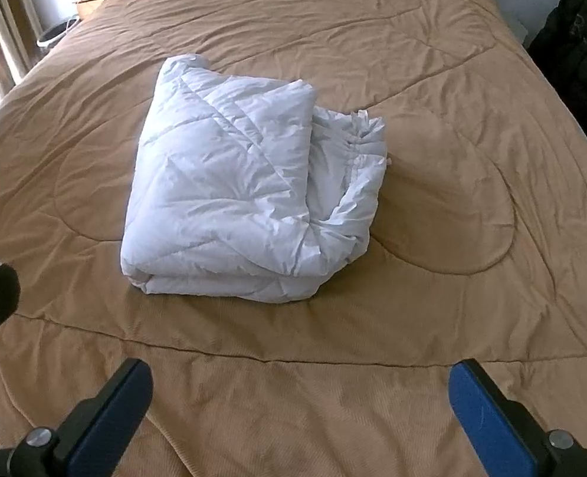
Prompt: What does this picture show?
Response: A folded white quilted cloth item lies on a wrinkled brown stitched cover, with the gripper's two dark fingers at the bottom of the view.

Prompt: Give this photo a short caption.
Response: Folded white quilted fabric on brown bedding

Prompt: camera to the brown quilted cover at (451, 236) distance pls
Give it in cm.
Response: 49.2

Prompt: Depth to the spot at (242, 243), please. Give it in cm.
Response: 35.4

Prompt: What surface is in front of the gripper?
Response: A brown quilted cover

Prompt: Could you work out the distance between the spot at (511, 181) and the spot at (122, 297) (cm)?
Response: 64.8

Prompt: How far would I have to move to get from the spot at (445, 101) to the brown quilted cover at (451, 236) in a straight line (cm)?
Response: 34.4

